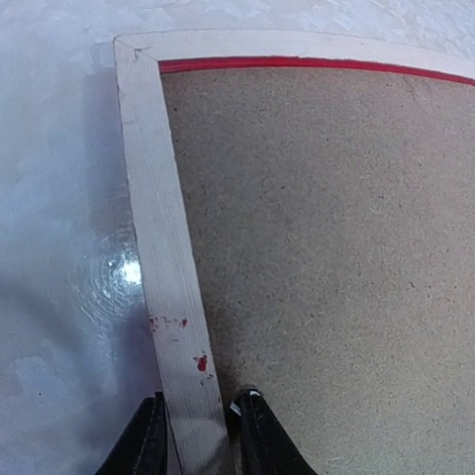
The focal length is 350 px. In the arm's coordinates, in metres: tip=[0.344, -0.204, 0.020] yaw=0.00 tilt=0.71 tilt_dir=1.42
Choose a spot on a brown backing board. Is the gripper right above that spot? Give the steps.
Brown backing board: pixel (349, 193)
Spot straight below the gripper: (202, 411)
Gap right in the picture: about 0.060 m
Gap up in the picture: about 0.072 m
Picture right, in the arm's axes = (cos(yaw), sin(yaw)) = (cos(0.00), sin(0.00)) = (1.000, 0.000)
Picture up, in the arm's axes = (-sin(yaw), cos(yaw)) = (0.000, 1.000)
Move = gap right * picture right + gap up * picture up = 0.060 * (1.000, 0.000) + 0.072 * (0.000, 1.000) = (0.060, 0.072) m
Target = tip + move = (0.344, -0.204) + (0.060, 0.072) = (0.404, -0.132) m
Distance to move = sqrt(0.060^2 + 0.072^2) = 0.094 m
Lined up (within 0.02 m)? 0.094 >= 0.02, so no
